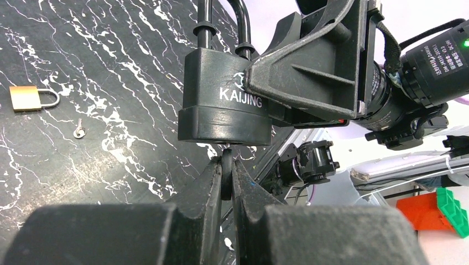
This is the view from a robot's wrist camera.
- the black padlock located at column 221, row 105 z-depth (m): 0.12
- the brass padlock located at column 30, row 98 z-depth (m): 0.34
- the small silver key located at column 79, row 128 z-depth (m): 0.37
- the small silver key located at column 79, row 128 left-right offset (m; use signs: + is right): -0.24
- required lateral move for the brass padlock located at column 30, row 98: left
